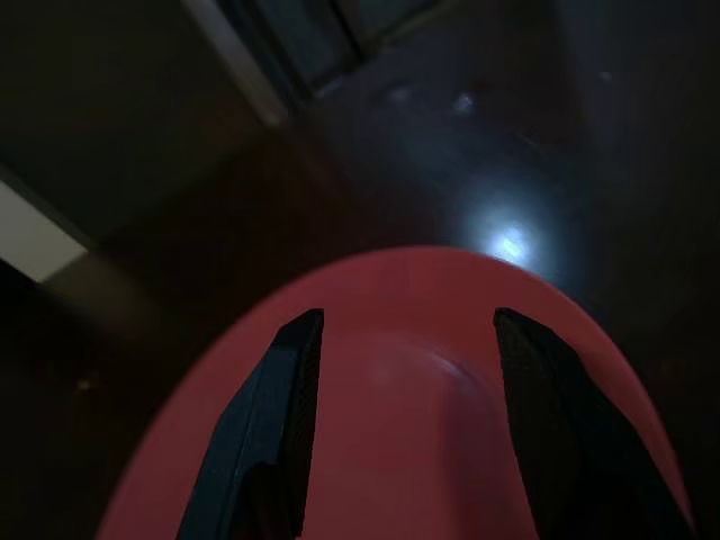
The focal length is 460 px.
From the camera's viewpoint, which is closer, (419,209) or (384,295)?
(384,295)

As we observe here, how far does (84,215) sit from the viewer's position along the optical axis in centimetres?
98.3

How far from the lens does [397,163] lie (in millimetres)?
346

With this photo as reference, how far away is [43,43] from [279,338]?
1.045m

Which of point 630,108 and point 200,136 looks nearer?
point 630,108

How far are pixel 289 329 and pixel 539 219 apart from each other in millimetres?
189

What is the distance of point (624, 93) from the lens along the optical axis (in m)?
0.273

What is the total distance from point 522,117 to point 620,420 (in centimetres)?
27.4

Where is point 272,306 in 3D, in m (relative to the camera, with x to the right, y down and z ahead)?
(-0.043, 0.022, 0.226)

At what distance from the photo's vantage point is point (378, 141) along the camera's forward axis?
38.1 cm

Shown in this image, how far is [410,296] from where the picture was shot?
0.204 m

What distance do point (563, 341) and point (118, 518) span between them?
200 mm

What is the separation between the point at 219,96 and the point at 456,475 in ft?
3.056

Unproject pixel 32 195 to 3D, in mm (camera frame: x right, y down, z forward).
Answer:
(-676, -138, 941)

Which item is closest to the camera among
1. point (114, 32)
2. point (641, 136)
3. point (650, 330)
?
point (650, 330)

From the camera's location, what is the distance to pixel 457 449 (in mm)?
162

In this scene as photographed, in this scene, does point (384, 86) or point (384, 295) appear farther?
point (384, 86)

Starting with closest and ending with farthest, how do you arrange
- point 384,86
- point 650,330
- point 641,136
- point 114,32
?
point 650,330 → point 641,136 → point 384,86 → point 114,32

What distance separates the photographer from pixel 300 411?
0.077 metres

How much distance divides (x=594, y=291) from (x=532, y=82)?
19.7 centimetres

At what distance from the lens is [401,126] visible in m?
0.379

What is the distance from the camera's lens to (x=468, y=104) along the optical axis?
354mm

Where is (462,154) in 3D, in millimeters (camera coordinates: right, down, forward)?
(71, -74, 316)
